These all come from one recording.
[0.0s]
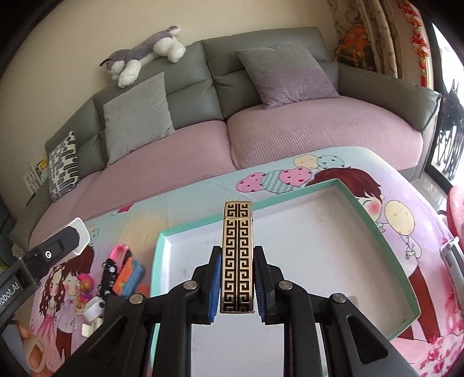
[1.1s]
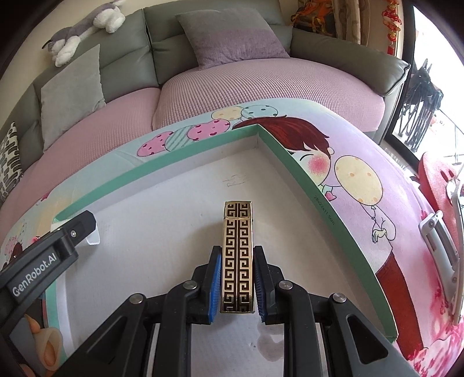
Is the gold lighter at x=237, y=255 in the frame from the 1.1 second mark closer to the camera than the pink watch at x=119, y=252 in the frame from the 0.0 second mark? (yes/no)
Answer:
Yes
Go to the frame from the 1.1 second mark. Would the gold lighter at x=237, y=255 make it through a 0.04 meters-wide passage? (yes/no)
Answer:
Yes
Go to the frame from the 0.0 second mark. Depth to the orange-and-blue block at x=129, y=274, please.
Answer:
0.234 meters
